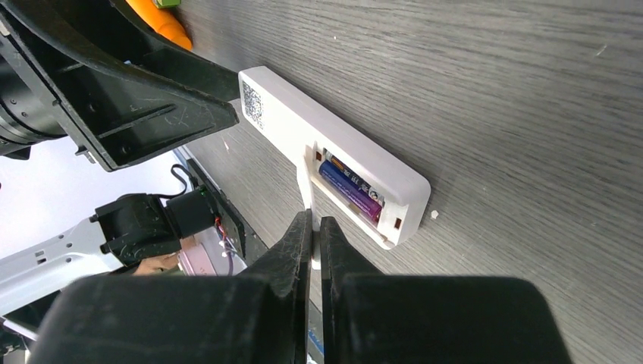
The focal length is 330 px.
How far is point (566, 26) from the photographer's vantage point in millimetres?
85

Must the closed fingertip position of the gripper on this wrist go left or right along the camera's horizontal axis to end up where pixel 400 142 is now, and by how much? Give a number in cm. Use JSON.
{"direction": "right", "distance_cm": 3.8}

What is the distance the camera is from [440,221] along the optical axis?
147mm

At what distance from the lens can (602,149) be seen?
0.089m

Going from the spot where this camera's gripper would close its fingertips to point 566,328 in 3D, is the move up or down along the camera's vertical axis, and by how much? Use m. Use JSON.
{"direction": "down", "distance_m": 0.035}

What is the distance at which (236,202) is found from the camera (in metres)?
0.424

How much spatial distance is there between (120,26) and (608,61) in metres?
0.265

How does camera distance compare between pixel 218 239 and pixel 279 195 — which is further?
pixel 218 239

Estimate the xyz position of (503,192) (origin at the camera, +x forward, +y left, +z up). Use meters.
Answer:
(0.117, -0.065, -0.003)

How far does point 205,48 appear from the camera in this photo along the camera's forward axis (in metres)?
0.312

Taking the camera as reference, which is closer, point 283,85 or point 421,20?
point 421,20

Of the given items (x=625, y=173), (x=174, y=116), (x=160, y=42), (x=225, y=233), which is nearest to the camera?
(x=625, y=173)

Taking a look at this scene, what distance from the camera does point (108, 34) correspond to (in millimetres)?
223

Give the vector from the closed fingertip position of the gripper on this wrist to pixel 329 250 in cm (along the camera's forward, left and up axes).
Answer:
(-5.2, -0.5, -0.3)

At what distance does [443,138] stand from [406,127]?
0.019 metres

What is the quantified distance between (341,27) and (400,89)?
4.4cm

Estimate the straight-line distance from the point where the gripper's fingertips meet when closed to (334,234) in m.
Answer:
0.038

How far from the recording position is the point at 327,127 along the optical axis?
16.7 centimetres

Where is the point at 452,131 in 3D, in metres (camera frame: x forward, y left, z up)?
(0.125, -0.049, 0.020)

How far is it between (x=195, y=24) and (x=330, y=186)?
24.1 cm

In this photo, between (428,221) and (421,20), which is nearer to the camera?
(421,20)

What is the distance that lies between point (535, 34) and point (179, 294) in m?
0.109

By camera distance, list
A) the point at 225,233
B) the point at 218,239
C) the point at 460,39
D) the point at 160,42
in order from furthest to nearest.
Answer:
the point at 218,239 > the point at 225,233 > the point at 160,42 > the point at 460,39

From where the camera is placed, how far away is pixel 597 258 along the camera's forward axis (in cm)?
10.0

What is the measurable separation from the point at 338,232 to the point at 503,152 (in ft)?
0.207

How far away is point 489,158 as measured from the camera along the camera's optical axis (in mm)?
117

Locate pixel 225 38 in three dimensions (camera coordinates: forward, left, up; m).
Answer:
(0.264, 0.079, 0.117)
